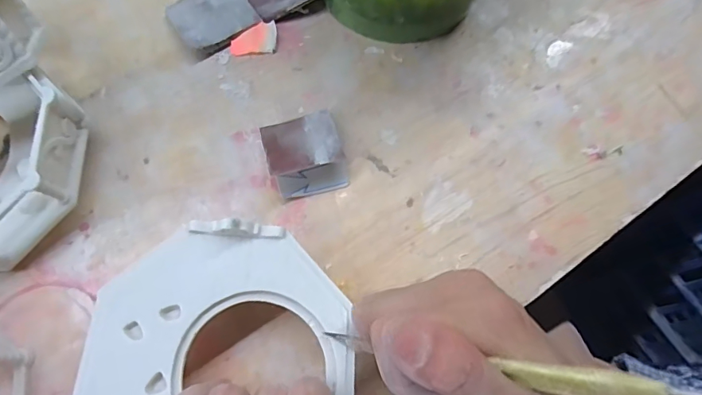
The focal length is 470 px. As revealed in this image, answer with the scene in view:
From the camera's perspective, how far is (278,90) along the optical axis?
297 mm

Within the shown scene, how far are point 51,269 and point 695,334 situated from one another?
23.81 inches

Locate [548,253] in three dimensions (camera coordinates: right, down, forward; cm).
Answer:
(11.0, 3.1, 27.6)

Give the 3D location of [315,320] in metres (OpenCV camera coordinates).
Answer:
(-0.017, 0.056, 0.215)

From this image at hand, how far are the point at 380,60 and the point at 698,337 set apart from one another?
1.550 feet

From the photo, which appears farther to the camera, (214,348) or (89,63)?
(89,63)

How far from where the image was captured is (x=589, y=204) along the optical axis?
289mm

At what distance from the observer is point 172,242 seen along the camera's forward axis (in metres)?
0.221

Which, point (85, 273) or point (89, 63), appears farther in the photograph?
point (89, 63)

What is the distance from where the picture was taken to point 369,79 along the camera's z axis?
0.305 m

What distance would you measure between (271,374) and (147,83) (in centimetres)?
19.2

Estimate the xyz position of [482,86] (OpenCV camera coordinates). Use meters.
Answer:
(0.084, -0.072, 0.312)

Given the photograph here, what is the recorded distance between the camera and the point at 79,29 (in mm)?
299

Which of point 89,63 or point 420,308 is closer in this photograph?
point 420,308

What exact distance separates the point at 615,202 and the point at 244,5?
10.28 inches

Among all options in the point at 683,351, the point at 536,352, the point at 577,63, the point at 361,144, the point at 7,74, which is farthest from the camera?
the point at 683,351

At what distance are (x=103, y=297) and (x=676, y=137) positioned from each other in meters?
0.343

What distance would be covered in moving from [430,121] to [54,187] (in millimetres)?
216

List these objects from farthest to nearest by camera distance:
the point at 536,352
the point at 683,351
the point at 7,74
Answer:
1. the point at 683,351
2. the point at 7,74
3. the point at 536,352

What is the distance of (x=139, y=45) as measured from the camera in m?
0.300

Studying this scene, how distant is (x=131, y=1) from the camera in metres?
0.313

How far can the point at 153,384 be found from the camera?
197 mm

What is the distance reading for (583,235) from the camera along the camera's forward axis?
28.1 cm
